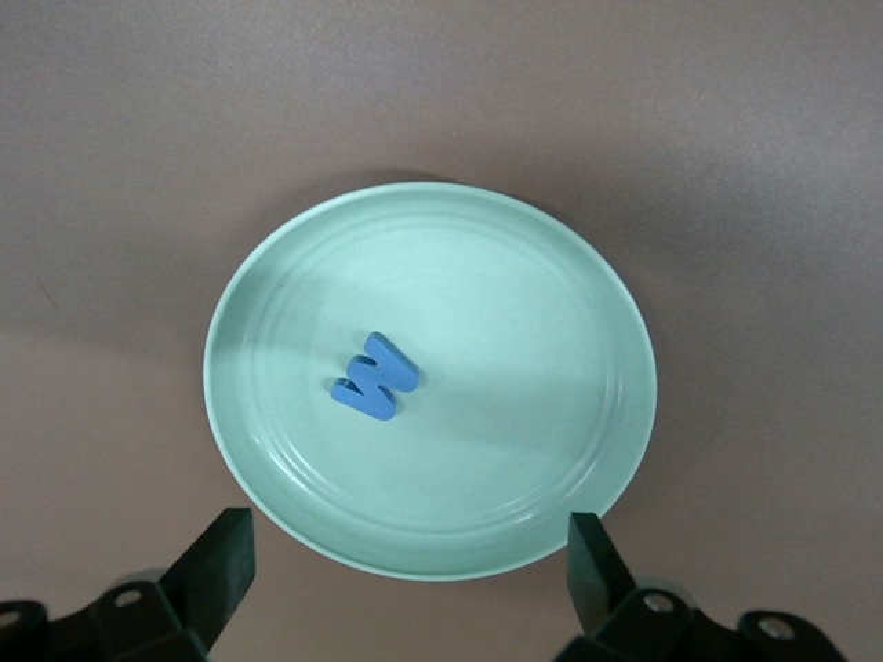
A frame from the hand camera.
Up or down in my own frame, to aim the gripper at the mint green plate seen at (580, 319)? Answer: up
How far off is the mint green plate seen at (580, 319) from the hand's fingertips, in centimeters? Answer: 12.5
